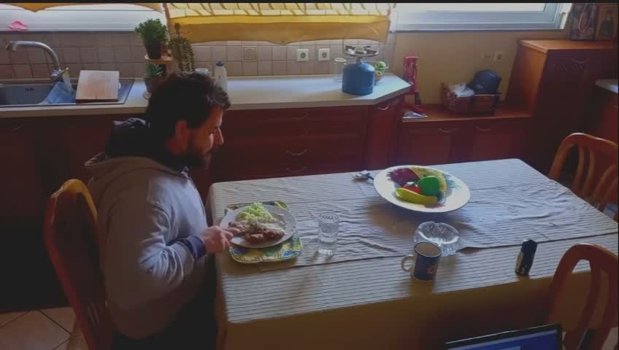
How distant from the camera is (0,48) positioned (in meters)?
2.66

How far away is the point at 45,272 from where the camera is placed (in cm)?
245

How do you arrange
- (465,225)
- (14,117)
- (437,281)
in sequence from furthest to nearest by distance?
(14,117) > (465,225) > (437,281)

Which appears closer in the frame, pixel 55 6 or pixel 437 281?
pixel 437 281

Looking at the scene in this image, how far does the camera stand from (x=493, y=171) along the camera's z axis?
2025mm

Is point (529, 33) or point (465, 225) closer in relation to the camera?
point (465, 225)

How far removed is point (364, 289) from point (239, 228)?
0.44 meters

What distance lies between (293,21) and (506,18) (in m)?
1.58

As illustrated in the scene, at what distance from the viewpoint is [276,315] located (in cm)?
123

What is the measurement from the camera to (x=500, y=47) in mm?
3346

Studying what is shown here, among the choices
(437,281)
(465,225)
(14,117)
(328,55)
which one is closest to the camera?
(437,281)

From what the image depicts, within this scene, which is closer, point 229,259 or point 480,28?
point 229,259

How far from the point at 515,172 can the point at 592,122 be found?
1.75 metres

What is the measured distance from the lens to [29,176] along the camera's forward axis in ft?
8.13

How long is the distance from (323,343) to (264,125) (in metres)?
1.57

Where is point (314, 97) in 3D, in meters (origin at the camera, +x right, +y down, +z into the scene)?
(0.03, -0.43, 2.69)

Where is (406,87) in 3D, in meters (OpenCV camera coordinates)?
(0.58, -0.52, 2.88)

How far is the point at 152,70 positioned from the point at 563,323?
216cm

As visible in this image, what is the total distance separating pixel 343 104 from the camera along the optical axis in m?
2.67

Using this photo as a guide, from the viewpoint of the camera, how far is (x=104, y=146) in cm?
247

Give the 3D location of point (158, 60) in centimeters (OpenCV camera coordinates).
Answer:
(-80, -61, 254)

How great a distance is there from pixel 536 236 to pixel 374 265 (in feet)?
1.91

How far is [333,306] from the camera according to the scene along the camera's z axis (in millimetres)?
1263
